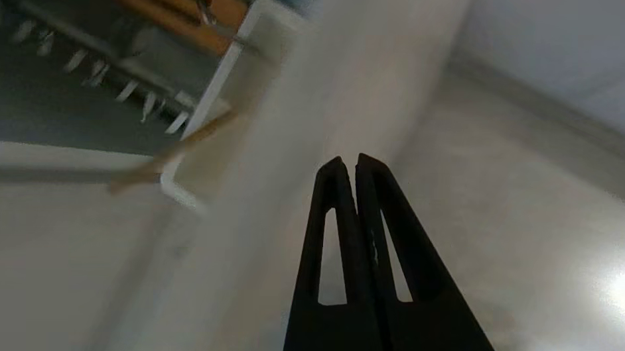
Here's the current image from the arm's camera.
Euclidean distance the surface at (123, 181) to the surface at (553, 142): 30.5 inches.
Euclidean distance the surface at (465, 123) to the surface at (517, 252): 10.9 inches.
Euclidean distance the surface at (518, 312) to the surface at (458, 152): 13.3 inches.
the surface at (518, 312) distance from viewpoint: 32.7 inches.
